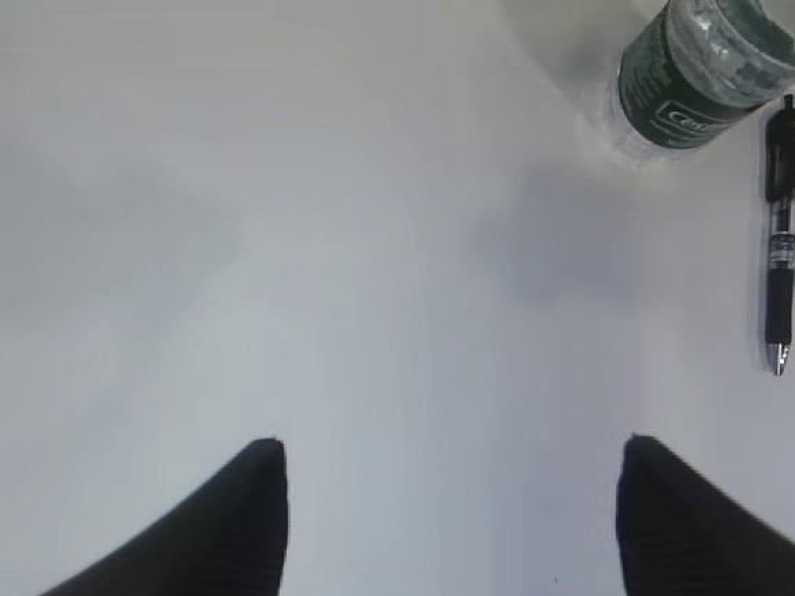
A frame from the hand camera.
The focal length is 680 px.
> Say whether the bottle seen at [711, 58] is less than 3.4 inches from the pincer tips. (yes/no)
No
> Say whether the pen seen at [781, 131] is less than 8.5 inches from the pincer tips. (yes/no)
No
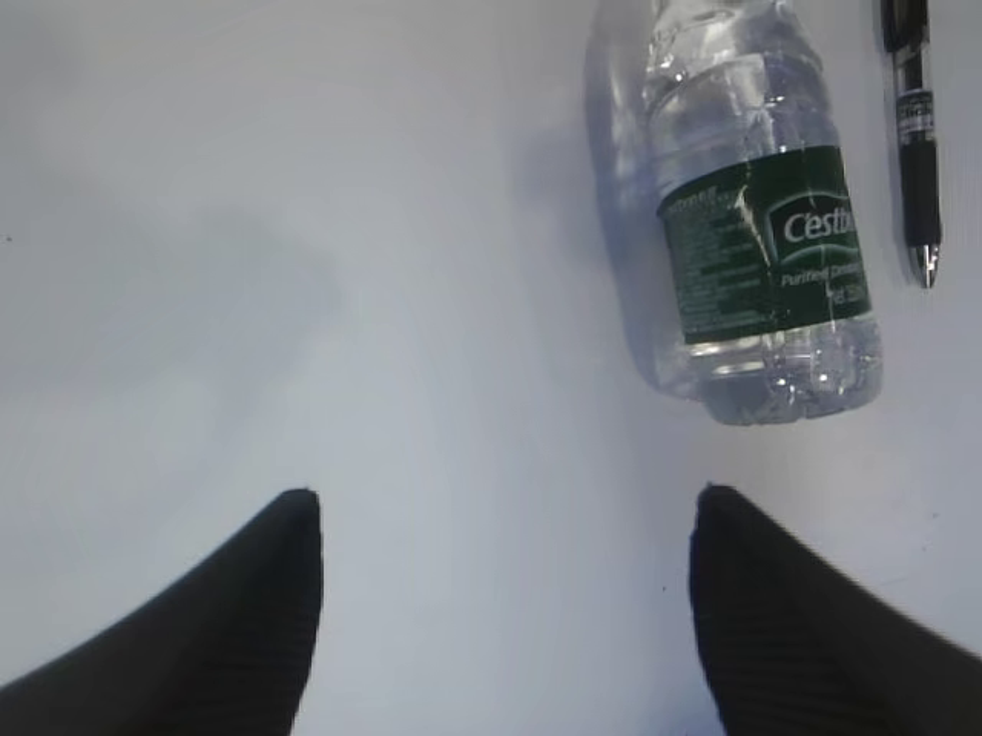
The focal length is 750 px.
> Say whether the bottle seen at [778, 325] is less than 2.7 inches from the pincer tips. (yes/no)
No
> Say whether the pen seen at [925, 195] is less than 16 inches from the pincer tips. (yes/no)
Yes
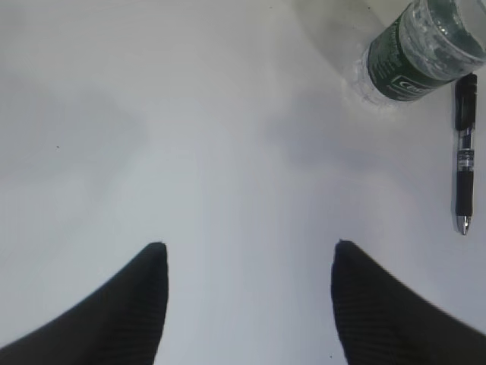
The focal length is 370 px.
> Say whether the bottle seen at [433, 46] is less than 20 inches from the pincer tips. (yes/no)
Yes
> Say whether the pen seen at [466, 87] is less than 22 inches from the pincer tips. (yes/no)
Yes
